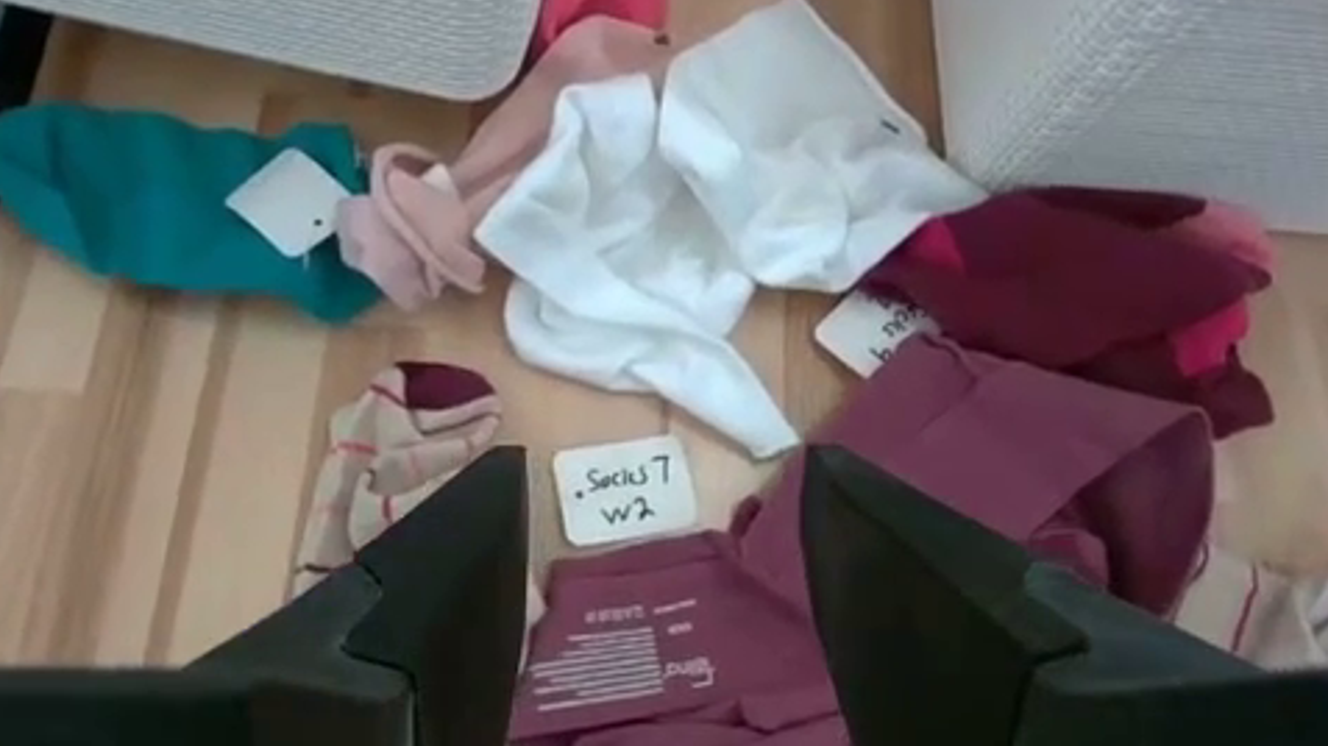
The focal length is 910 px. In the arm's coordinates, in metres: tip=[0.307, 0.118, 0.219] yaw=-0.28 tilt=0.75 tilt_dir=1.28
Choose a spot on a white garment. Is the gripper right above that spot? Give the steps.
White garment: pixel (711, 187)
Where the gripper would land: (597, 626)
Offset right in the picture ≈ 0.040 m
Offset up in the picture ≈ 0.149 m
Picture right, in the arm's axes = (cos(yaw), sin(yaw)) = (cos(-0.28), sin(-0.28)) = (0.961, -0.276)
Picture up, in the arm's axes = (-sin(yaw), cos(yaw)) = (0.276, 0.961)
Move = offset right × picture right + offset up × picture up = 0.040 × (0.961, -0.276) + 0.149 × (0.276, 0.961) = (0.080, 0.132) m
Target = tip + move = (0.307, 0.118) + (0.080, 0.132) = (0.387, 0.250) m
Length of the move = √(0.080² + 0.132²) = 0.154 m
Lined up (within 0.02 m)? 0.154 ≥ 0.02, so no
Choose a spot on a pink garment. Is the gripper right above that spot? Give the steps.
Pink garment: pixel (407, 226)
Where the gripper would land: (597, 626)
Offset right in the picture ≈ -0.066 m
Offset up in the picture ≈ 0.127 m
Picture right, in the arm's axes = (cos(yaw), sin(yaw)) = (cos(-0.28), sin(-0.28)) = (0.961, -0.276)
Picture up, in the arm's axes = (-sin(yaw), cos(yaw)) = (0.276, 0.961)
Move = offset right × picture right + offset up × picture up = -0.066 × (0.961, -0.276) + 0.127 × (0.276, 0.961) = (-0.028, 0.140) m
Target = tip + move = (0.307, 0.118) + (-0.028, 0.140) = (0.279, 0.258) m
Length of the move = √((-0.028)² + 0.140²) = 0.143 m
Lined up (within 0.02 m)? 0.143 ≥ 0.02, so no
